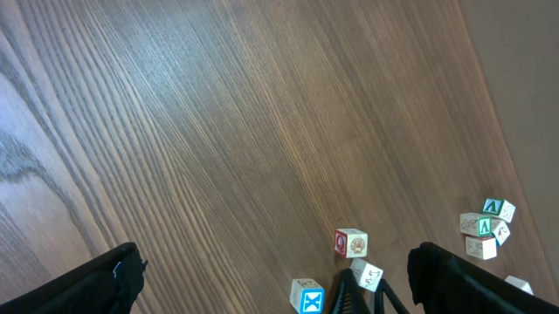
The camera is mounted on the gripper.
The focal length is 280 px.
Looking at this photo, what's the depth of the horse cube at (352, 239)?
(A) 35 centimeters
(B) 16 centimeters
(A) 35 centimeters
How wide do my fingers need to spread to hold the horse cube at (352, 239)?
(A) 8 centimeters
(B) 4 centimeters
(B) 4 centimeters
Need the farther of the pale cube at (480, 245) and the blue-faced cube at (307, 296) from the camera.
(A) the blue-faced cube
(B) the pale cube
(B) the pale cube
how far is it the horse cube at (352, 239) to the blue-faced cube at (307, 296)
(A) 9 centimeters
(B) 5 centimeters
(A) 9 centimeters
